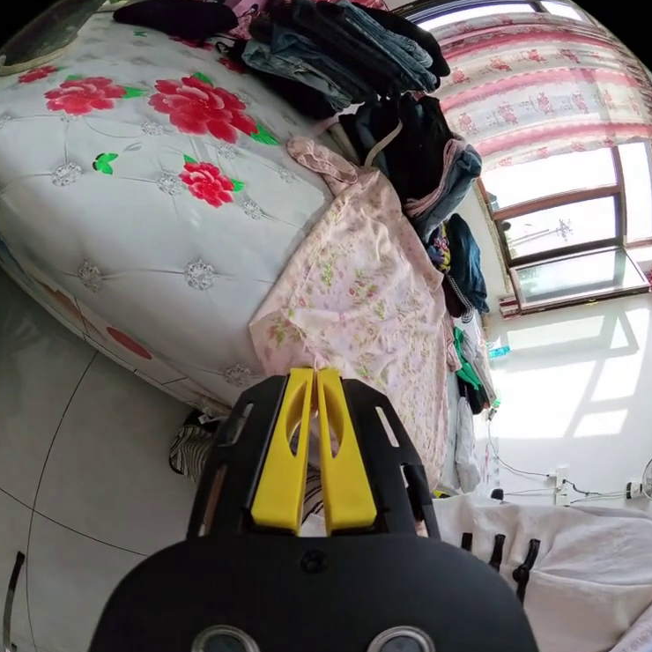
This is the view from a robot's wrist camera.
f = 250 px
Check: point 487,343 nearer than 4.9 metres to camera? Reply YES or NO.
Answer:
YES
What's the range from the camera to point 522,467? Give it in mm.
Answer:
It's about 1346 millimetres away.
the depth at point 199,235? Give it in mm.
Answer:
Approximately 232 millimetres.
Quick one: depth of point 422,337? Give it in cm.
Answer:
It's 61.8 centimetres away.
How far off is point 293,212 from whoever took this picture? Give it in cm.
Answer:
Depth: 37.1 centimetres.
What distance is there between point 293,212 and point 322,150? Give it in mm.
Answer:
Around 205 millimetres, point to point.
